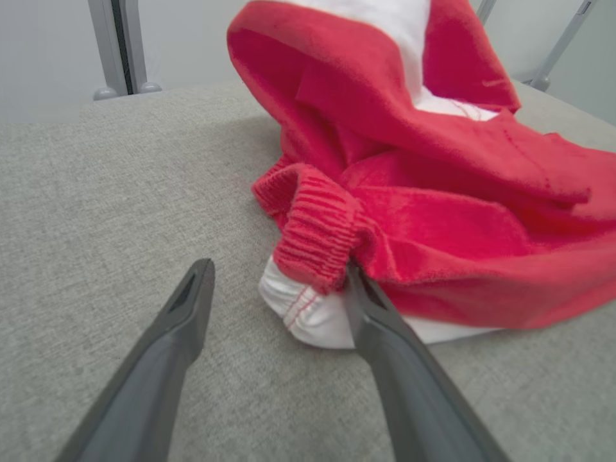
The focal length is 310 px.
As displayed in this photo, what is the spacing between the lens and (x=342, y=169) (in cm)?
13.9

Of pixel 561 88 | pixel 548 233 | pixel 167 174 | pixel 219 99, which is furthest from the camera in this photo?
pixel 561 88

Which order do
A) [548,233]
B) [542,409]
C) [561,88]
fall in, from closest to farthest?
1. [542,409]
2. [548,233]
3. [561,88]

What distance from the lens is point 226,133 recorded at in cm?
20.9

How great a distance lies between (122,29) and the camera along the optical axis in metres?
0.47

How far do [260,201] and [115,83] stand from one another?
519mm

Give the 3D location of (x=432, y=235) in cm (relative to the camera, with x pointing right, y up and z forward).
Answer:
(4.6, -0.2, 12.1)

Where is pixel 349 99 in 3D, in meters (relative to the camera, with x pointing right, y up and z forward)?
(0.016, 0.051, 0.126)

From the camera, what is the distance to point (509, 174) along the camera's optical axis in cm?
12.3

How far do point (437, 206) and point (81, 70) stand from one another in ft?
1.86

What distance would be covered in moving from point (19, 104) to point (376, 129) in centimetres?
56.0

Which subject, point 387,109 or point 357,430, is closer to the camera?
point 357,430

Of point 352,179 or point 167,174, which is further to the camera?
point 167,174

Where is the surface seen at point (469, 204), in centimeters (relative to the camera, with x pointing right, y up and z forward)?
(6.1, 1.0, 12.4)

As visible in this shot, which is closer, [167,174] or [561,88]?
[167,174]

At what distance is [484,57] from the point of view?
0.17 m

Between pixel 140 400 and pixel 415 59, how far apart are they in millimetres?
152

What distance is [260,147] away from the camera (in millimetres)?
203

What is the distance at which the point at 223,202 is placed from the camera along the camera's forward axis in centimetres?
15.7

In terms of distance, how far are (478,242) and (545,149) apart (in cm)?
5.8

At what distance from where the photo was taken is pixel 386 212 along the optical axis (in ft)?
0.39

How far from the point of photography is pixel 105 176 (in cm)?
15.7

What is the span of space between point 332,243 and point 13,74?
22.18 inches
